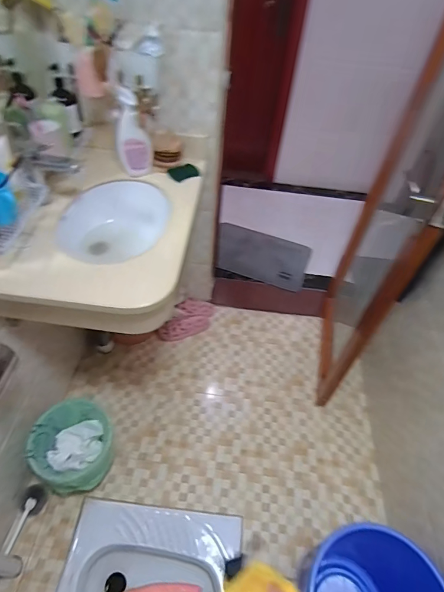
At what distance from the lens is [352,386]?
1540 millimetres

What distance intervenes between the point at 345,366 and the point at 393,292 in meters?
0.412

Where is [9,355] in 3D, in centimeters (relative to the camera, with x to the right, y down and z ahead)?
(-50.8, 14.2, 86.6)

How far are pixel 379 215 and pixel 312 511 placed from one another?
107.7 centimetres

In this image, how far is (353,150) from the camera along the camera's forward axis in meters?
2.157

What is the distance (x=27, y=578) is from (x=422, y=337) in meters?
1.406

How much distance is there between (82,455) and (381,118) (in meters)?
2.211

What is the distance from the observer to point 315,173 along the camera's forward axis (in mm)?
2301

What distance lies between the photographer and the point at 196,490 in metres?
1.307

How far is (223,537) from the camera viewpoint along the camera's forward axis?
1227mm

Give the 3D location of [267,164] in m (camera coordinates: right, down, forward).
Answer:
(0.293, -0.840, 2.312)

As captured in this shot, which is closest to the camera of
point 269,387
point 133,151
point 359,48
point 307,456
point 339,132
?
point 133,151

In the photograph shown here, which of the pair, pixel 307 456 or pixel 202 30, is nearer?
pixel 202 30

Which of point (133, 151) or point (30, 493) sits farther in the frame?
point (30, 493)

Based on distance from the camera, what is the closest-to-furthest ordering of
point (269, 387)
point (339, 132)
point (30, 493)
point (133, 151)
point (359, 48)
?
point (133, 151) → point (30, 493) → point (269, 387) → point (359, 48) → point (339, 132)

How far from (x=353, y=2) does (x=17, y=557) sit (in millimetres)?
2504

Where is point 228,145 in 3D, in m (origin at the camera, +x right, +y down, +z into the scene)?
(0.040, -0.974, 2.343)

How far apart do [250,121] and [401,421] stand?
1780 mm

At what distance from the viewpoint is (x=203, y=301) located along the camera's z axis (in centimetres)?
183.0

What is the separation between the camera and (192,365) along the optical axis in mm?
1620

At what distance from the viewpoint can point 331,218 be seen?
6.372 ft

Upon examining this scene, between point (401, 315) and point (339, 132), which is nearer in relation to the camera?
point (401, 315)

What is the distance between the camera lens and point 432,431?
1.062 metres
